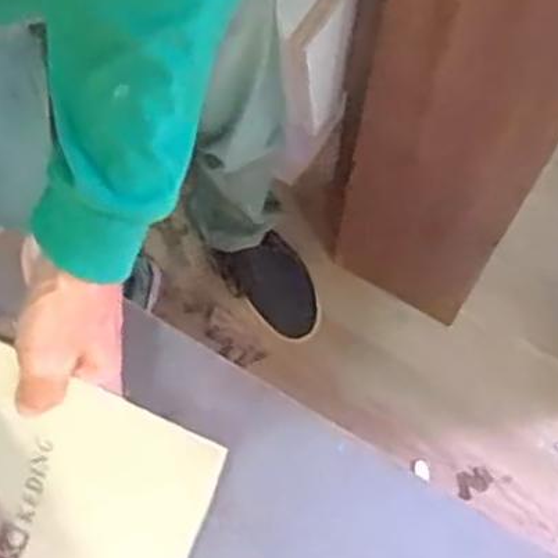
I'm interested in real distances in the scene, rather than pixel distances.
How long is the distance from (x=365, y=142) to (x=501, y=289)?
1.379ft

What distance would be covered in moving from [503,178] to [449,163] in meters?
0.08

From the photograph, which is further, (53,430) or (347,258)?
(347,258)

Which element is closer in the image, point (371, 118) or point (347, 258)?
point (371, 118)

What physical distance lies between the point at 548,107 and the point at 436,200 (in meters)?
0.24

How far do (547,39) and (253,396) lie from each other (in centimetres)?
40.2

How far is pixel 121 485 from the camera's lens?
0.51 meters

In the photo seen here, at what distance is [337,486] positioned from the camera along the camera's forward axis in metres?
0.57

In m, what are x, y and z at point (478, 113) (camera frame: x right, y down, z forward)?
(0.202, -0.168, 0.825)

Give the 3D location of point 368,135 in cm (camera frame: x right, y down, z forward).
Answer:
(10.7, -17.1, 97.8)

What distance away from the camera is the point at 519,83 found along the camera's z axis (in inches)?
30.02

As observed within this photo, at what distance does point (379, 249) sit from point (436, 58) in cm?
42.7

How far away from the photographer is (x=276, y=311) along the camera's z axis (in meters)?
1.26

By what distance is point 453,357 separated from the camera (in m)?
1.24

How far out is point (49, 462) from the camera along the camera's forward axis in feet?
1.70

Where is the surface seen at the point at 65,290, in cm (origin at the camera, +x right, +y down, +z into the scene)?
(-10.6, 0.6, 42.5)

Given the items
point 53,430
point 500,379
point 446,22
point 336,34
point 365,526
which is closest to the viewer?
point 53,430

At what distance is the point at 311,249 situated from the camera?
4.208ft

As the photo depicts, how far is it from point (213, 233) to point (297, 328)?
193mm

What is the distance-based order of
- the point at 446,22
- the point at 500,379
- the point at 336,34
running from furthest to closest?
1. the point at 500,379
2. the point at 336,34
3. the point at 446,22

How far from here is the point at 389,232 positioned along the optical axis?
112.7 cm

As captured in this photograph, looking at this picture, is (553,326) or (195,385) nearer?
(195,385)

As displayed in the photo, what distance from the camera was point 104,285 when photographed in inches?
17.12
